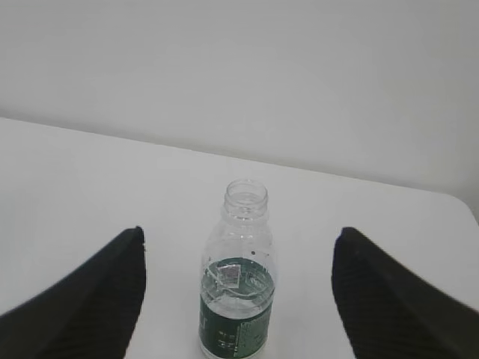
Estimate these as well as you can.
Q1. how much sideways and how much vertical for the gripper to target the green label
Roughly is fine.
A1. 1 centimeter to the left and 16 centimeters down

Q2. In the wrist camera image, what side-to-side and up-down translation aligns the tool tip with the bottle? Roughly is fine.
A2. 0 centimeters to the right and 9 centimeters down

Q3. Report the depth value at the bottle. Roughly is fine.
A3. 26 centimeters

